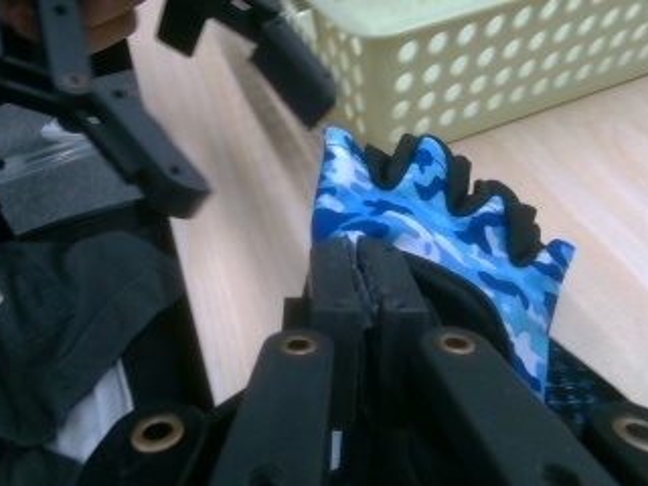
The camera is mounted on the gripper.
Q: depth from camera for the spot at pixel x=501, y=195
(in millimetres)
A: 133 mm.
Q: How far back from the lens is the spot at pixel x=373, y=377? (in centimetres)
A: 7.7 cm.
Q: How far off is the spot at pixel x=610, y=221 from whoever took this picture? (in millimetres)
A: 218 mm.
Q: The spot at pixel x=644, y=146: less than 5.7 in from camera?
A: Nope.
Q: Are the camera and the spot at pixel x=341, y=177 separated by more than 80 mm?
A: Yep.
